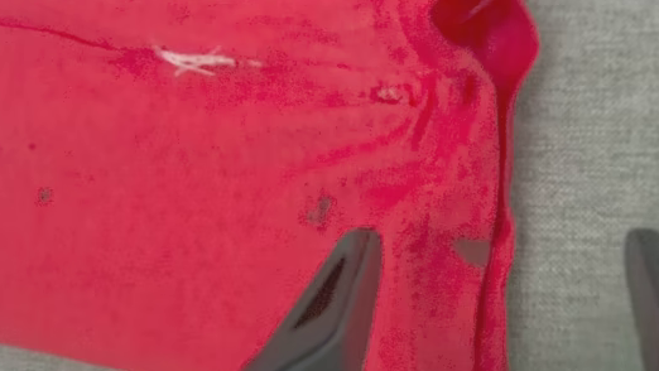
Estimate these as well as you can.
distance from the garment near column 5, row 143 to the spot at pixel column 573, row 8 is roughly 14.4 centimetres
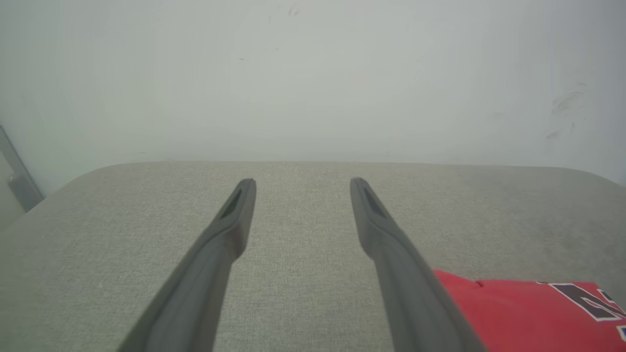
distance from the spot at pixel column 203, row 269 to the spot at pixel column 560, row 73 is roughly 86.2 centimetres
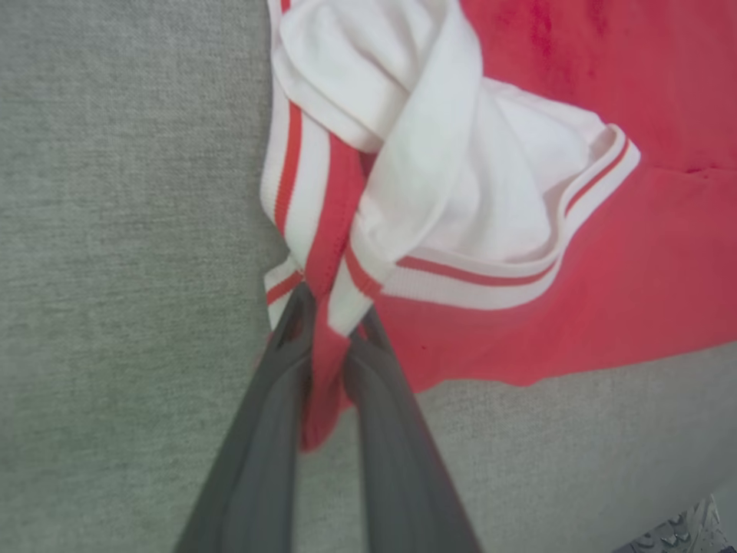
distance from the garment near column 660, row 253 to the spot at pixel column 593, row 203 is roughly 7.7 centimetres
